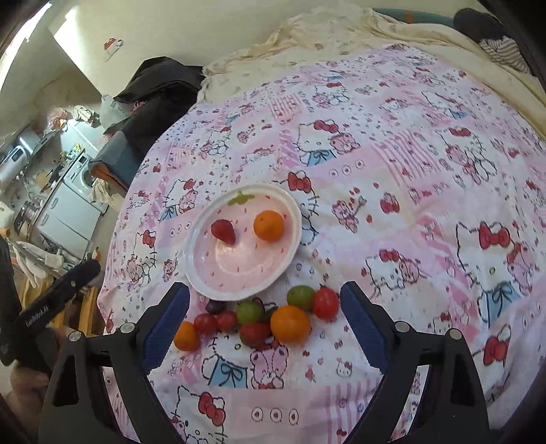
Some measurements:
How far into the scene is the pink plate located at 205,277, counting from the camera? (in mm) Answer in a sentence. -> The pink plate located at 205,277 has a depth from the camera of 307 mm.
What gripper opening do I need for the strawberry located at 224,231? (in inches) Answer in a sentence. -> The true width of the strawberry located at 224,231 is 1.7 in.
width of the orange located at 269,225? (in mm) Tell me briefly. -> The orange located at 269,225 has a width of 44 mm.
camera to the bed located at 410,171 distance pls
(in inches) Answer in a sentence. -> Along the camera's viewing axis, the bed located at 410,171 is 9.2 in out.
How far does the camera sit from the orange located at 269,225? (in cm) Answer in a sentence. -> The distance between the lens and the orange located at 269,225 is 28.7 cm.
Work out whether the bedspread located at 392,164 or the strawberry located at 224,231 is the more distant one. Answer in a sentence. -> From the camera's viewpoint, the farther of the bedspread located at 392,164 and the strawberry located at 224,231 is the strawberry.
